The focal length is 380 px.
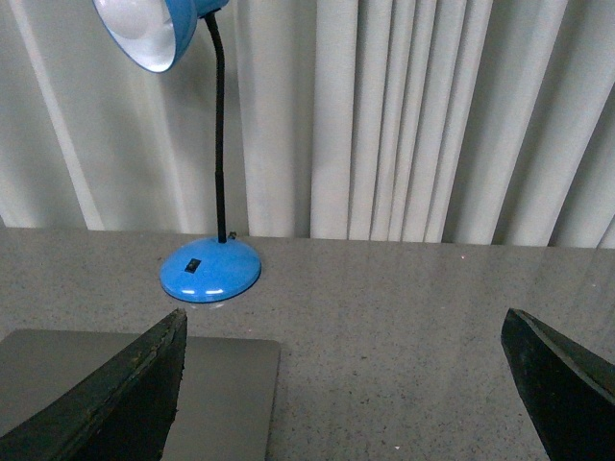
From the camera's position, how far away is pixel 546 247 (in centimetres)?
61.2

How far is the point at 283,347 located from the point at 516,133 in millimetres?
417

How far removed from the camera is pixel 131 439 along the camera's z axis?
2.88 inches

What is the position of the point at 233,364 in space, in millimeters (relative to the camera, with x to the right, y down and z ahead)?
(-77, 133, 393)

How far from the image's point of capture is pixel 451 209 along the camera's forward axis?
2.035ft

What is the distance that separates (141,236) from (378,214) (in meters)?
0.384

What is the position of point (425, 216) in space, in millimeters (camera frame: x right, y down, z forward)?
(182, -29, 595)

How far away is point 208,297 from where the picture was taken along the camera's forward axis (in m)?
0.485

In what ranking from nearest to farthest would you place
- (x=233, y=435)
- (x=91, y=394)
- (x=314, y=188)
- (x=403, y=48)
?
(x=91, y=394) → (x=233, y=435) → (x=403, y=48) → (x=314, y=188)

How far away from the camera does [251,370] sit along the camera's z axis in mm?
389

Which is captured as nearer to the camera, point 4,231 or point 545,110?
point 545,110

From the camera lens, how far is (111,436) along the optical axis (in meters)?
0.067

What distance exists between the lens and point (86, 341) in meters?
0.423

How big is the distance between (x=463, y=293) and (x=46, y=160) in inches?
26.31

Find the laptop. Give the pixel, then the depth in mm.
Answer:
(226, 389), 369 mm

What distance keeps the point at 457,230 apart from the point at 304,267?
275mm

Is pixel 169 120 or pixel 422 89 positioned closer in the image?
pixel 422 89

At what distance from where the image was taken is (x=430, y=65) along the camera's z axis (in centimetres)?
47.3
